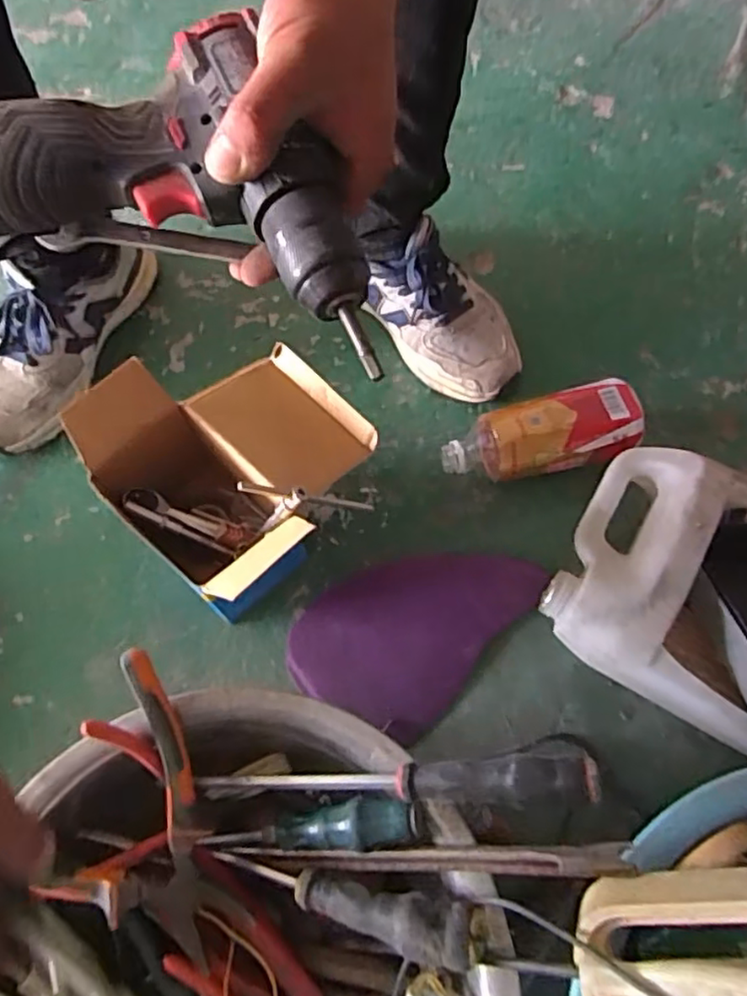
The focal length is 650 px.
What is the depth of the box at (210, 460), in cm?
55.2
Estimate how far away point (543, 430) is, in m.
0.57
